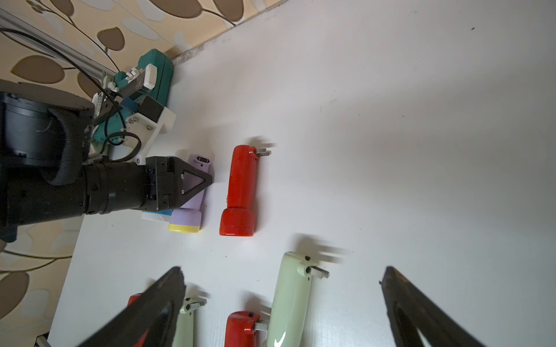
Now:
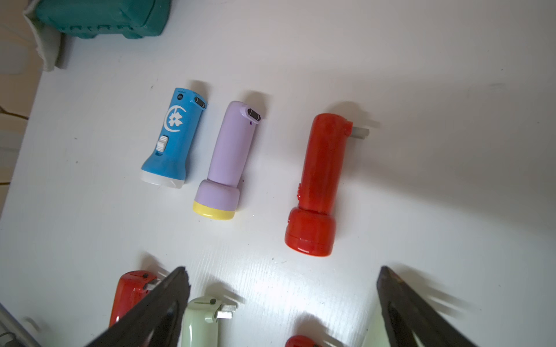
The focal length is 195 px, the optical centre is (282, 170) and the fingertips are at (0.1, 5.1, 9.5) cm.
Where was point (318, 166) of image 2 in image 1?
[236, 178]
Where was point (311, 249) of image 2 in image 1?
[235, 231]
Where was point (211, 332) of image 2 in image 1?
[186, 322]
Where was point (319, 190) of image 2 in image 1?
[238, 192]
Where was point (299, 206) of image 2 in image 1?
[228, 206]
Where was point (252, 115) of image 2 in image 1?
[202, 160]
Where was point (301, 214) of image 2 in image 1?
[228, 210]
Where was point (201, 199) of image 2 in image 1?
[173, 220]
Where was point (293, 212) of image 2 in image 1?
[224, 210]
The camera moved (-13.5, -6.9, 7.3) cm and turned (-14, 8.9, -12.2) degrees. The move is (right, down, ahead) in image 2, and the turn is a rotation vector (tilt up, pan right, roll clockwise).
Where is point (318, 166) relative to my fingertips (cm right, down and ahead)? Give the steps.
Same point in image 1: (236, 178)
Lens distortion: small
Corrected for the turn = (236, 178) rotated by (14, -8.9, 12.2) degrees = (205, 115)
Shift in x = 205 − 318 = -113 px
Pixels from centre = 205 − 282 = -77 px
Depth = (focal length × move right − pixels from centre × move ahead) / shift = (195 × (-13.5) − (-77) × 7.3) / (-113) = (-2632.5 − (-562.1)) / (-113) = -2070.4 / (-113) = 18.3 cm
Right of the camera = (x − centre x) × depth / focal length = (318 − 282) × 18.3 / 195 = 3.4 cm
Down from the camera = (y − centre y) × depth / focal length = (166 − 170) × 18.3 / 195 = -0.4 cm
From the fingertips = (right, down, depth) − fingertips = (3.4, -0.4, 18.3) − (0.1, 5.1, 9.5) = (3.3, -5.5, 8.8) cm
Between the fingers? no
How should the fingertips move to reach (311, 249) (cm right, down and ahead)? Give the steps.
Same point in image 1: (235, 231)
Lens distortion: small
Corrected for the turn = (235, 231) rotated by (14, -8.9, 12.2) degrees = (197, 169)
Shift in x = 197 − 311 = -114 px
Pixels from centre = 197 − 282 = -85 px
Depth = (focal length × move right − pixels from centre × move ahead) / shift = (195 × (-13.5) − (-85) × 7.3) / (-114) = (-2632.5 − (-620.5)) / (-114) = -2012 / (-114) = 17.6 cm
Right of the camera ≈ 2.6 cm
Down from the camera ≈ 6.7 cm
From the fingertips = (right, down, depth) − fingertips = (2.6, 6.7, 17.6) − (0.1, 5.1, 9.5) = (2.5, 1.6, 8.1) cm
Between the fingers? no
